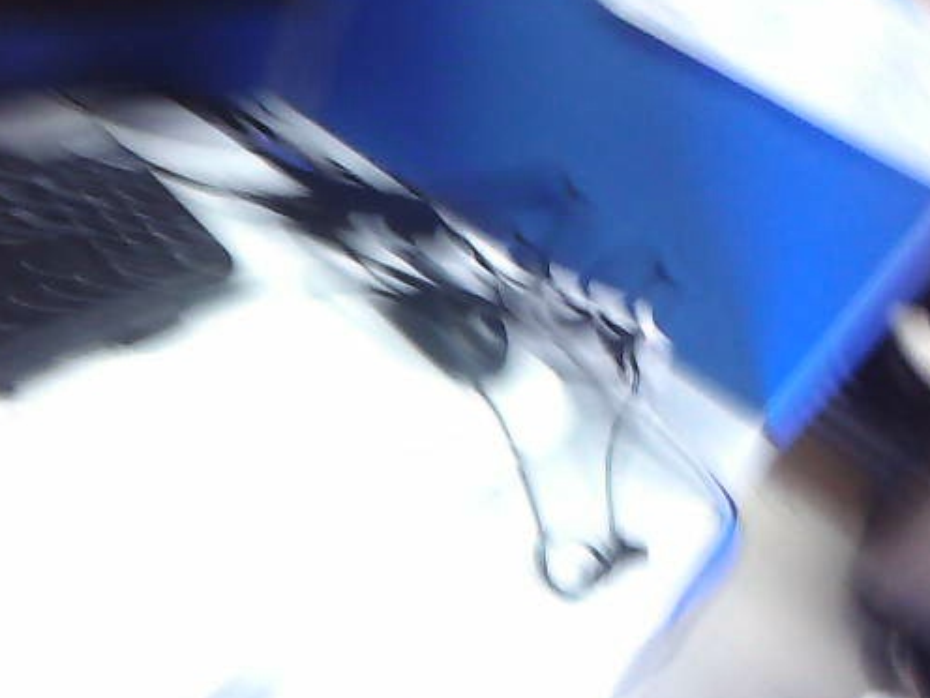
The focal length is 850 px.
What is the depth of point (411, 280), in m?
0.604
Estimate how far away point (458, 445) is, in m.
0.502
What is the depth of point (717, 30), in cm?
63.5
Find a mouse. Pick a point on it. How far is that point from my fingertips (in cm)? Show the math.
Where the fingertips would meet: at (335, 679), depth ≈ 9.5 cm
Mouse: at (454, 327), depth ≈ 53.8 cm
Ahead = object depth − fingertip depth = 53.8 − 9.5 = 44.3 cm
Right of the fingertips ≈ 3.2 cm
Down from the fingertips ≈ -4.5 cm
Distance = √(ahead² + right² + down²) = √(44.3² + 3.2² + (-4.5)²) = 44.6 cm
